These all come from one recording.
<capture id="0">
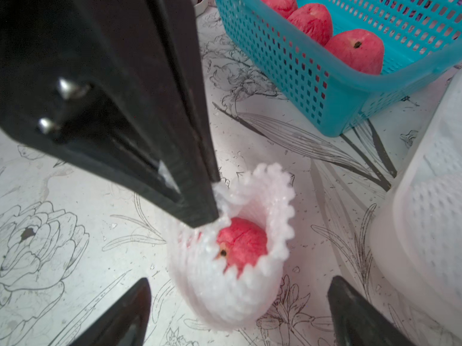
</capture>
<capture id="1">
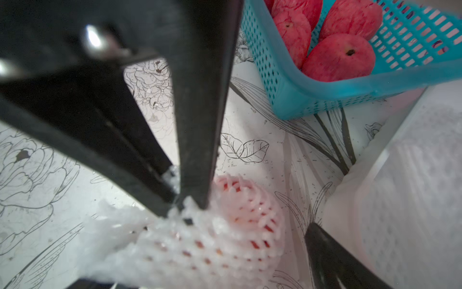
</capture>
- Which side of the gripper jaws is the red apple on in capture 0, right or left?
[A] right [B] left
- A
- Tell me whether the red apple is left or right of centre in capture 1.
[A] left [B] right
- B
